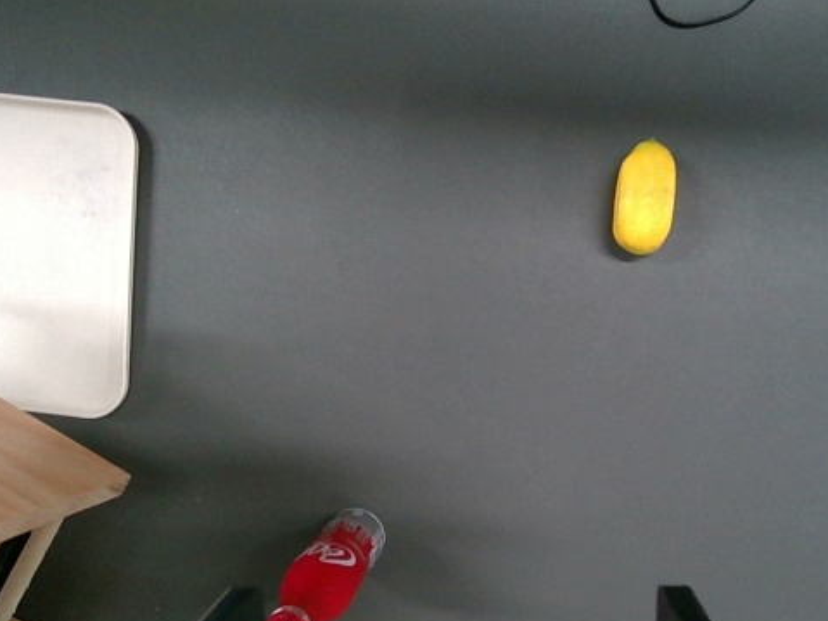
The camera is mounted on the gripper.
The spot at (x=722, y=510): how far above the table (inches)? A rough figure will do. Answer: Its height is 0 in.
